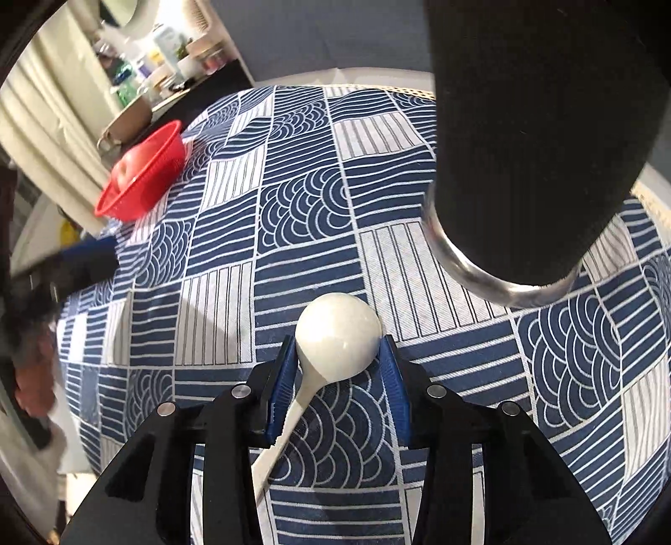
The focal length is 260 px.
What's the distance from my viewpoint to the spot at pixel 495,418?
61 millimetres or so.

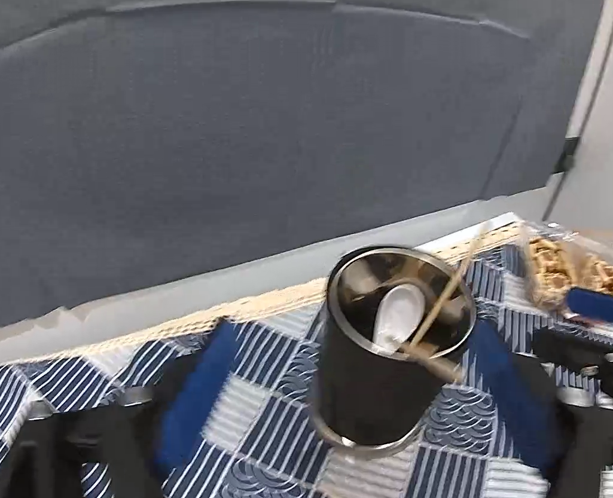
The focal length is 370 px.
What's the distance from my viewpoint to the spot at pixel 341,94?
367 millimetres or so.

